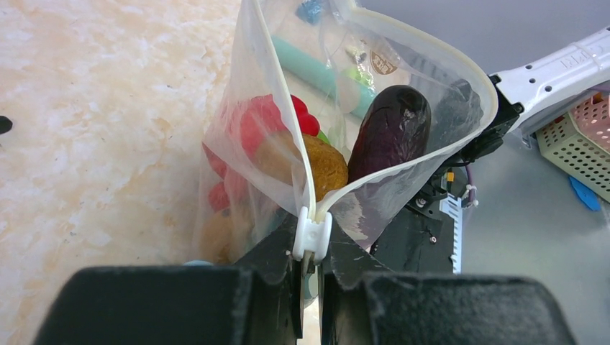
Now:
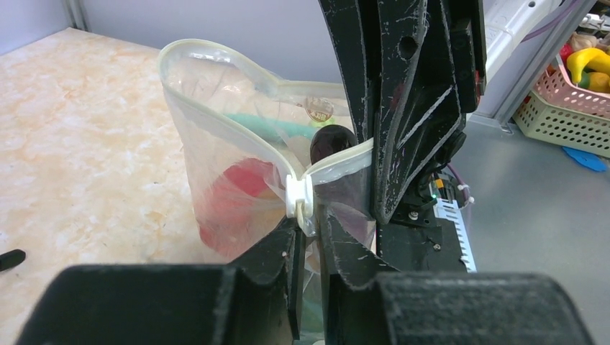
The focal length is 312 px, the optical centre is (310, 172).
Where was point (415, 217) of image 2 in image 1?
[421, 204]
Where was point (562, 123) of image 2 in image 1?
[581, 154]
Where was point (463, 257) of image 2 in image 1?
[453, 256]
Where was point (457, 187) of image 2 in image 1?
[466, 186]
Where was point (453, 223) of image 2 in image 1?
[453, 220]
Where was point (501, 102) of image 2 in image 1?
[532, 113]
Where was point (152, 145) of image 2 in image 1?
[172, 41]
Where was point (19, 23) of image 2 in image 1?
out of view
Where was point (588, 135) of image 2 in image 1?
[599, 173]
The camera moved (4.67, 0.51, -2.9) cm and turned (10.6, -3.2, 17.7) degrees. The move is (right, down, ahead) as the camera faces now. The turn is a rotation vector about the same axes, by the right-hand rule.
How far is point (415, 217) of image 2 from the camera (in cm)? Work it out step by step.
In image 1: (421, 204)
Lens distortion: small
With the camera's turn undone = (421, 204) rotated by (-10.6, 3.2, -17.7) degrees = (458, 224)
Parallax in x = 458 − 415 = 43 px
Pixels from centre = 458 − 310 = 148 px
Depth = (focal length × move right − pixels from centre × move ahead) ÷ parallax = (312 × 4.67 − 148 × (-2.9)) ÷ 43 = (1457.04 − (-429.2)) ÷ 43 = 1886.24 ÷ 43 = 43.9 cm
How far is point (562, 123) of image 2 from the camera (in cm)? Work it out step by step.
In image 1: (581, 154)
Lens distortion: small
With the camera's turn undone = (581, 154) rotated by (-10.6, 3.2, -17.7) degrees = (597, 124)
Parallax in x = 597 − 562 = 35 px
Pixels from centre = 597 − 310 = 287 px
Depth = (focal length × move right − pixels from centre × move ahead) ÷ parallax = (312 × 4.67 − 287 × (-2.9)) ÷ 35 = (1457.04 − (-832.3)) ÷ 35 = 2289.34 ÷ 35 = 65.4 cm
